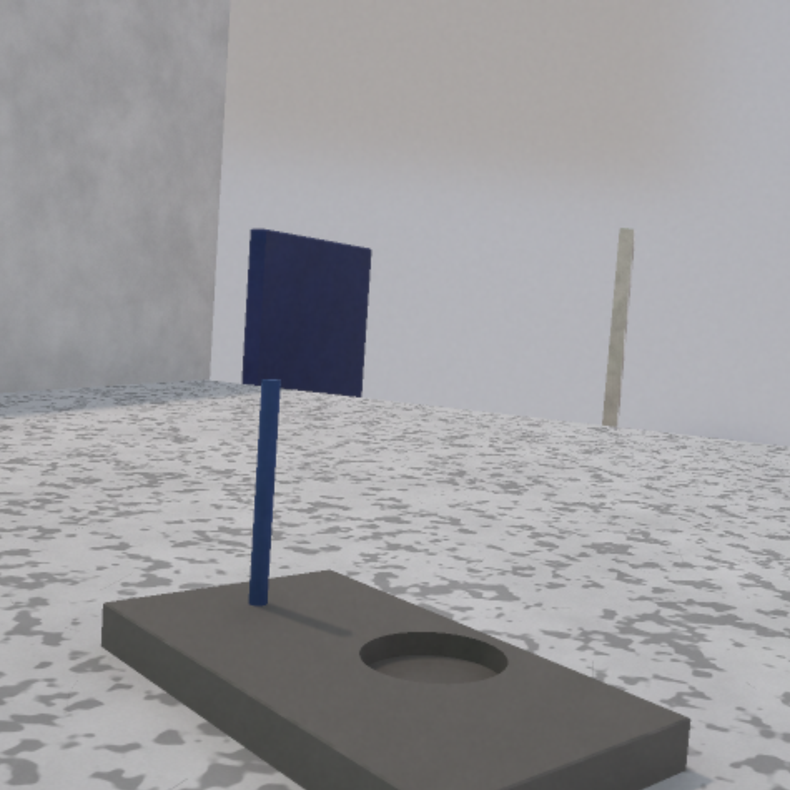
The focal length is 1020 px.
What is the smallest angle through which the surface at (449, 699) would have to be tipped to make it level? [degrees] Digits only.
0

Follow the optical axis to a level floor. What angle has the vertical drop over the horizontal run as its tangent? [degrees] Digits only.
5

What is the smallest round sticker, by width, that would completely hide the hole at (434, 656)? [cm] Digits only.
4

